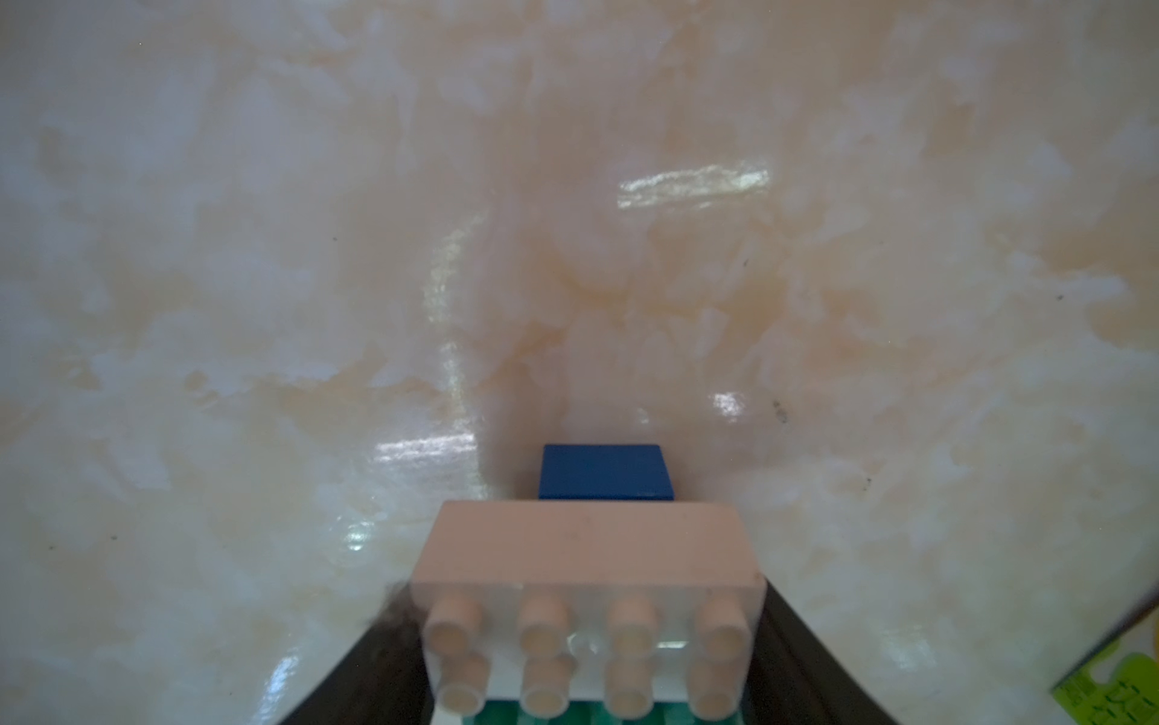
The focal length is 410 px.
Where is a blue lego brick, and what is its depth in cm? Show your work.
Location: (585, 472)
Opposite edges: (541, 472), (667, 472)
Size in the image = 667 - 541 = 126 px
Real size ≈ 3.1 cm
Depth = focal length · real size / size in the image = 410 · 3.1 / 126 = 10.1 cm
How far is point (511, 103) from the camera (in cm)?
8.5
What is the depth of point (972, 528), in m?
0.123
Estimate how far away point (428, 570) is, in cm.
7.1
